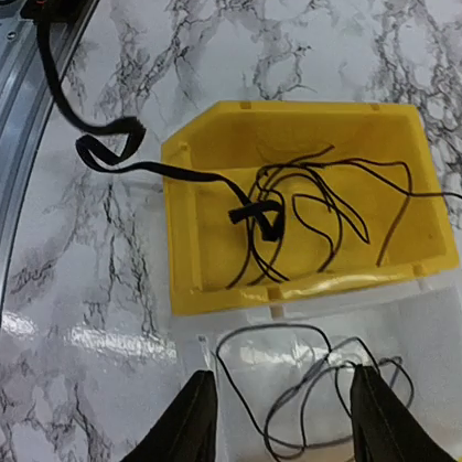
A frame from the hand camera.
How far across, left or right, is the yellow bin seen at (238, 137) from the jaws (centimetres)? Left by 2.9 cm.
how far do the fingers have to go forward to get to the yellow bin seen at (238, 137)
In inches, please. 7.1 in.
